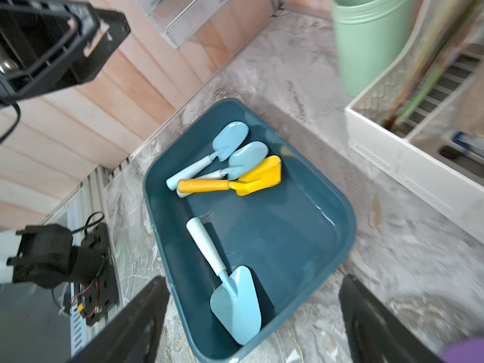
Moving the gripper 0.4 m ahead, are its fingertips left short of the yellow shovel?
A) No
B) Yes
Answer: A) No
Are the jaws located right of the shovel blade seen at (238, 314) in this frame?
A) Yes
B) No
Answer: A) Yes
Which vertical direction in image space increases the gripper's clearance from the shovel blade?
A) up
B) down
Answer: A) up
The shovel blade remains still. In the picture, must the yellow shovel travel down or up to get to it?
A) up
B) down
Answer: B) down
